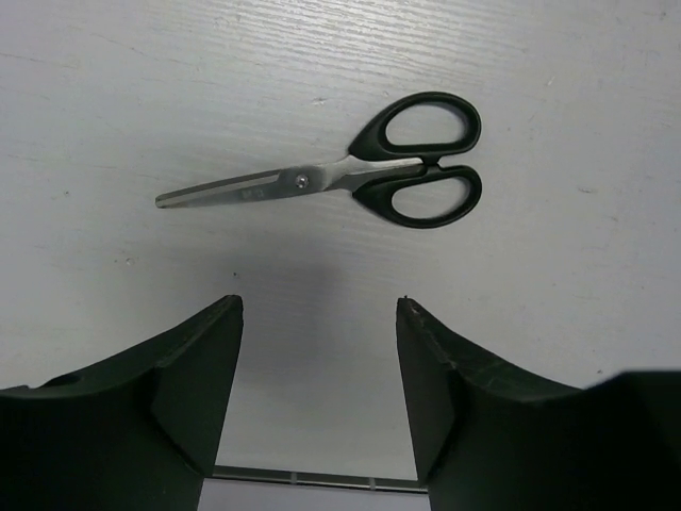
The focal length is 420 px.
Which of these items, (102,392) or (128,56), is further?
(128,56)

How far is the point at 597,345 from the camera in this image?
0.252 metres

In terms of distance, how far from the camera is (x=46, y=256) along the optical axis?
20.7 centimetres

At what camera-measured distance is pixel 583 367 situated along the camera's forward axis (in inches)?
10.13

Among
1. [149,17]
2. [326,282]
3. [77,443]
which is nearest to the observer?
[77,443]

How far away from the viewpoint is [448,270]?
0.742 ft

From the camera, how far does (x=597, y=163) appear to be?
211 mm

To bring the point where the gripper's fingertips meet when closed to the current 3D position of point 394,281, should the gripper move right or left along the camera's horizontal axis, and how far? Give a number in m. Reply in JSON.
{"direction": "right", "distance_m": 0.039}

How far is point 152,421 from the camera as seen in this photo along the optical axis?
0.077 meters

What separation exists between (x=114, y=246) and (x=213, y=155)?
69mm

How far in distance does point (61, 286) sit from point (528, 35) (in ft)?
0.845

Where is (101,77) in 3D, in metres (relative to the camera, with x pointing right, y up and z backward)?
(-0.101, 0.080, -0.180)

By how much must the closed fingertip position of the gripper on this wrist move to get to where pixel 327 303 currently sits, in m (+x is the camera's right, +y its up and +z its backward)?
(0.003, -0.007, -0.079)

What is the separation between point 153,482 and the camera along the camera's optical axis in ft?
0.260

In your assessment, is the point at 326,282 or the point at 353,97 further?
the point at 326,282

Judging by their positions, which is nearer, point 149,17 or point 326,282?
point 149,17

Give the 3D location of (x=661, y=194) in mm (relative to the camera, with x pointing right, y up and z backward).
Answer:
(175, 35, -219)

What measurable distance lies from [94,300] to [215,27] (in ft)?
0.485

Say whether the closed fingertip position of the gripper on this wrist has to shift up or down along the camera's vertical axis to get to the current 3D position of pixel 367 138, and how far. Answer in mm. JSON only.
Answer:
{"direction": "up", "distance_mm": 73}

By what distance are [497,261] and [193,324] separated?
0.561 feet

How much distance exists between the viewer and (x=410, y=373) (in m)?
0.118

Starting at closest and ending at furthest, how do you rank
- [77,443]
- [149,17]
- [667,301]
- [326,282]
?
[77,443], [149,17], [326,282], [667,301]

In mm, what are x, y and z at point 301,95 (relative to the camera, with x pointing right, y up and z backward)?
(-14, 75, -189)

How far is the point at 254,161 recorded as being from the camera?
198 mm

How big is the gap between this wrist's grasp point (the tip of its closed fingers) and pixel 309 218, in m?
0.071

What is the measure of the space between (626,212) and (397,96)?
0.461 ft

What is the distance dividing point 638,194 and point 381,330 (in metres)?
0.155
